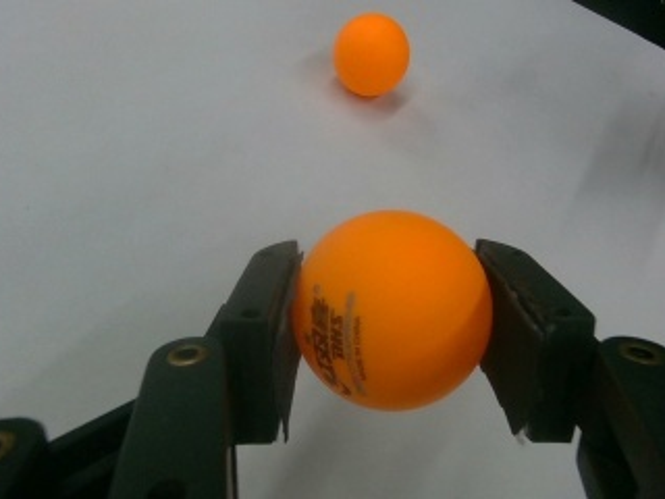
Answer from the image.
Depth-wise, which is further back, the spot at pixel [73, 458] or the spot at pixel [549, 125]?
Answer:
the spot at pixel [549, 125]
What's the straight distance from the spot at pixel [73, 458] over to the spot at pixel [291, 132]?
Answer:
176 mm
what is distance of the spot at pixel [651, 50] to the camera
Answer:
367 mm
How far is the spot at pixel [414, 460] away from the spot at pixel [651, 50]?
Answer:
403 mm
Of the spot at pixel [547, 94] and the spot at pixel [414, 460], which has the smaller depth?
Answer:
the spot at pixel [414, 460]
